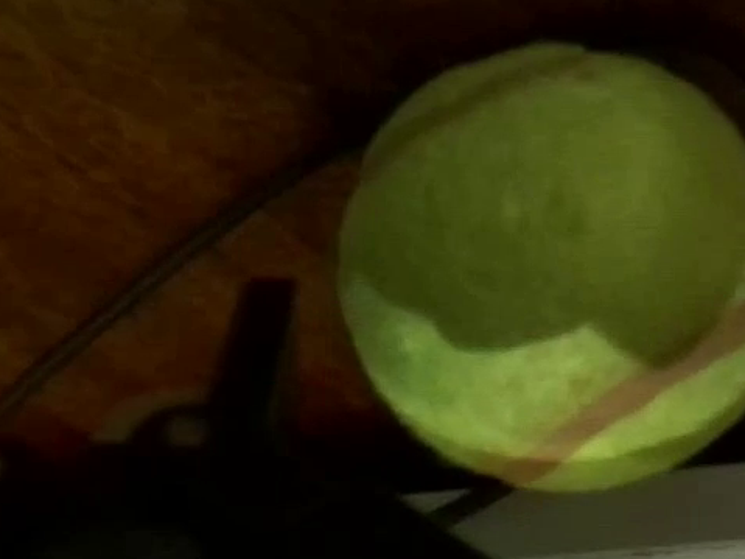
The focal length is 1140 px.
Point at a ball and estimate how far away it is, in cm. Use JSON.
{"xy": [562, 257], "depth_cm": 14.0}
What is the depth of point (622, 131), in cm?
14.5
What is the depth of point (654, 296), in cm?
14.0
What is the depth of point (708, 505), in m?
0.207
